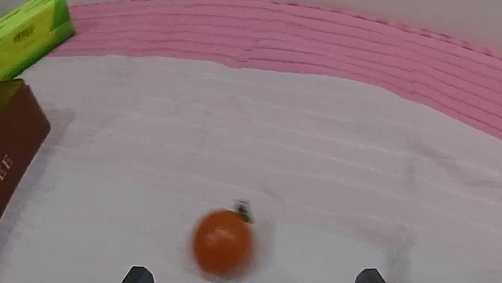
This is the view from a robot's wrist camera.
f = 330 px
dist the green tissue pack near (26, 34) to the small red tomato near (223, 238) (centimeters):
36.5
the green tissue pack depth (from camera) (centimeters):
29.5
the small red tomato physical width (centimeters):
2.8
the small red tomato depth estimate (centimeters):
14.5
